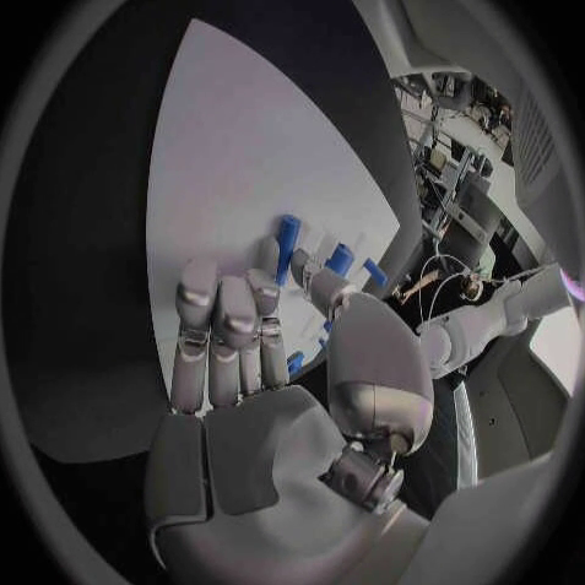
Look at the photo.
[request] Has the surface at (326, 260) got more than 5 in of space between it and the camera?
A: No
B: Yes
[reply] B
[request] How far does the blue cylinder located at (288, 244) lie from the point of view of this shot?
A: 5 in
B: 10 in
[reply] A
[request] How long would a straight line from the surface at (216, 167) to the blue cylinder located at (288, 244) be?
A: 2 in
B: 3 in
[reply] B
[request] please estimate depth for the surface at (375, 131)
A: 2 in
B: 5 in
[reply] B
[request] Is the surface at (277, 195) out past 6 in from the camera?
A: Yes
B: No
[reply] B
